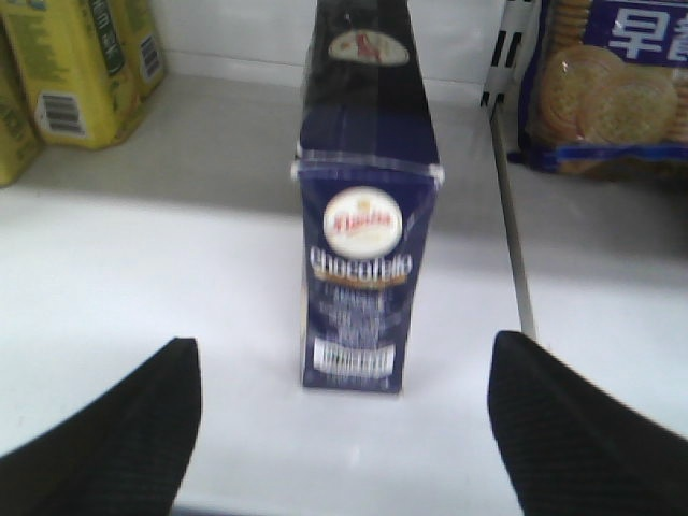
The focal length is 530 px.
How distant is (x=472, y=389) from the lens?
0.768 ft

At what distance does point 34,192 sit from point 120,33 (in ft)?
0.39

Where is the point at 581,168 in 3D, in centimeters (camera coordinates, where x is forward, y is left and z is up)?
(34.2, -15.0, 4.7)

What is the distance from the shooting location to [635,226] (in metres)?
0.32

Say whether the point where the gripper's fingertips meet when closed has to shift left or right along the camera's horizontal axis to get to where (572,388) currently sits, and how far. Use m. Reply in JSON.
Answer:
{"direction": "right", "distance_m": 0.039}

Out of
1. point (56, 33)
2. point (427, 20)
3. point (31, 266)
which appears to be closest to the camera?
point (31, 266)

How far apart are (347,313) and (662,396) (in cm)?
14.9

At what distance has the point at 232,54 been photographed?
43.3 cm

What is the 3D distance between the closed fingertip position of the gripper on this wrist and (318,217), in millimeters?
55

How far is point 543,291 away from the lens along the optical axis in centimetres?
27.7

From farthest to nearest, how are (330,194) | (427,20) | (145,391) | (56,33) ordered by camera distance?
(427,20)
(56,33)
(330,194)
(145,391)

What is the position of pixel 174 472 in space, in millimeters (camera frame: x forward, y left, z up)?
(103, 33, -45)

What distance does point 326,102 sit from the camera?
0.17 meters

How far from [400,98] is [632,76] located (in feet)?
0.65

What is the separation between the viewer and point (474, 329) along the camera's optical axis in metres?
0.26

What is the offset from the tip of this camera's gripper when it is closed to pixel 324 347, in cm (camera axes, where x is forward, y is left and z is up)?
(8.4, 0.8, -1.1)

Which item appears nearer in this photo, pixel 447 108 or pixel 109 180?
pixel 109 180

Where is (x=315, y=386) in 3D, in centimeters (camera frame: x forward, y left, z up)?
(22.9, 1.3, -6.2)

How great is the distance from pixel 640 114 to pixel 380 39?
187 mm

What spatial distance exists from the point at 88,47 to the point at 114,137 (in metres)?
0.06

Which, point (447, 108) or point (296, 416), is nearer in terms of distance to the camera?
point (296, 416)

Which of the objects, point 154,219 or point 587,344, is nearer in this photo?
point 587,344

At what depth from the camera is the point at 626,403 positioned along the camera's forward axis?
0.23 metres

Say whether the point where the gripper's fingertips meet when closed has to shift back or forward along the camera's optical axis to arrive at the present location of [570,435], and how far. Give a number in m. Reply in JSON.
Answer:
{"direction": "back", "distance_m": 0.035}

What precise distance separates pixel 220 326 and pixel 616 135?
0.835 feet

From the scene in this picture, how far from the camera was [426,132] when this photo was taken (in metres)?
0.16

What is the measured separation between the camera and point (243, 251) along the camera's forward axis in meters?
0.29
